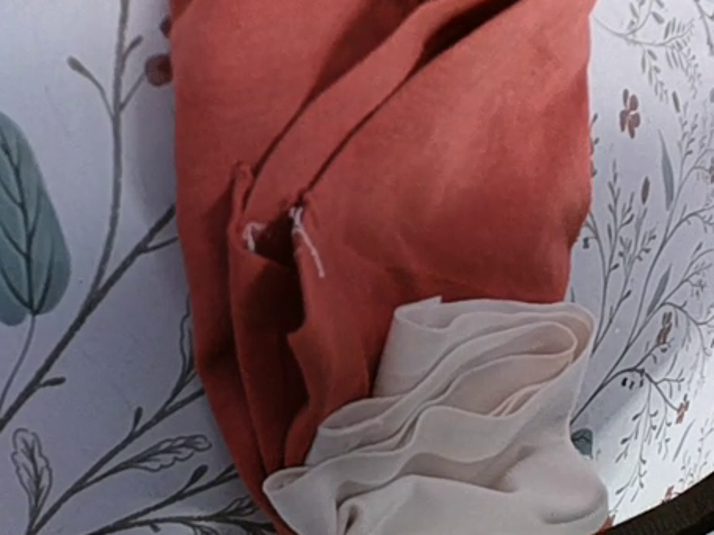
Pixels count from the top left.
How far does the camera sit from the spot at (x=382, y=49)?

Around 7.6 centimetres

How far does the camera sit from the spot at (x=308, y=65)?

Around 7.4 centimetres

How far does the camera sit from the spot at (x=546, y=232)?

Around 10.9 centimetres

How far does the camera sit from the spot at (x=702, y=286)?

Around 22.9 centimetres

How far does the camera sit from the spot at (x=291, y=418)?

Around 8.2 centimetres

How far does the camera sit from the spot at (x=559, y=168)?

Around 10.7 centimetres

